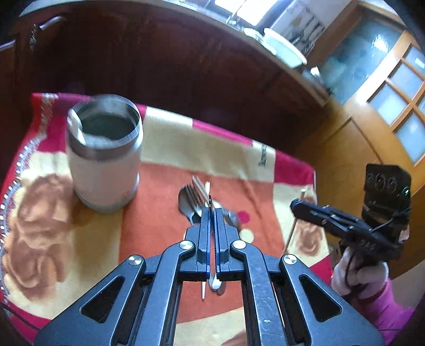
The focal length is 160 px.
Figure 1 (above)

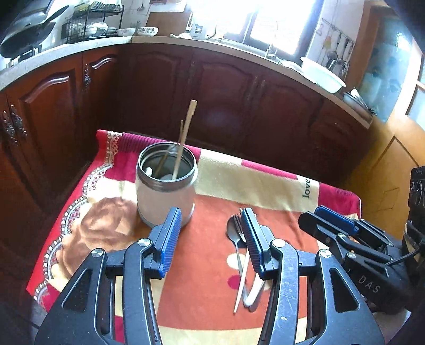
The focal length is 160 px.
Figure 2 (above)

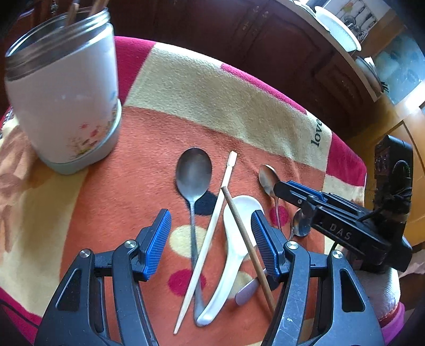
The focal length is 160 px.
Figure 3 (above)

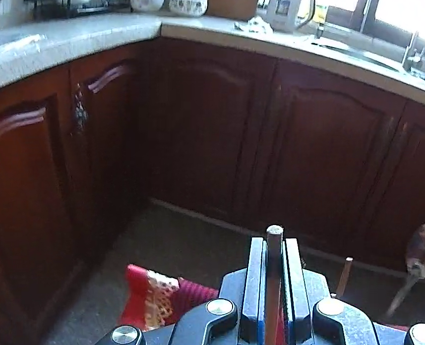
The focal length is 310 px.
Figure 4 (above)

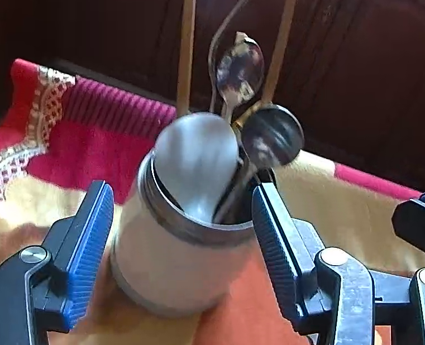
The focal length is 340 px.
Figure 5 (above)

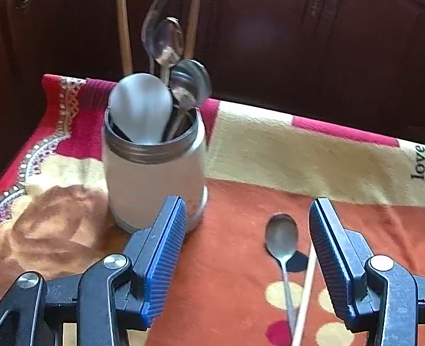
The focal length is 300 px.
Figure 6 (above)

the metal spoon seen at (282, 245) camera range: 31.4 centimetres.
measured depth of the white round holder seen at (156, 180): 24.4 centimetres.
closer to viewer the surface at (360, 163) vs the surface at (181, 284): The surface at (181, 284).
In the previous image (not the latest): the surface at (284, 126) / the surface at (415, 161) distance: 112.5 centimetres.
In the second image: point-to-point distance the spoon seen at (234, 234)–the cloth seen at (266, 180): 14.9 centimetres.
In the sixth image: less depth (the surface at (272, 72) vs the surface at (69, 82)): The surface at (69, 82).
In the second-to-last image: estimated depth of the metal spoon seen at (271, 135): 20.4 centimetres.
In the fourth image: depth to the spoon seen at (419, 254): 15.1 centimetres.
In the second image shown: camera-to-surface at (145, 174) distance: 19.4 centimetres.
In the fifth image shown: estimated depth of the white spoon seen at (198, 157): 21.0 centimetres.
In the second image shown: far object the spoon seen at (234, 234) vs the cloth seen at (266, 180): The cloth.
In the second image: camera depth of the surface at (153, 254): 7.4 centimetres.
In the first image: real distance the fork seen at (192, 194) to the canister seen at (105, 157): 17.2 centimetres.
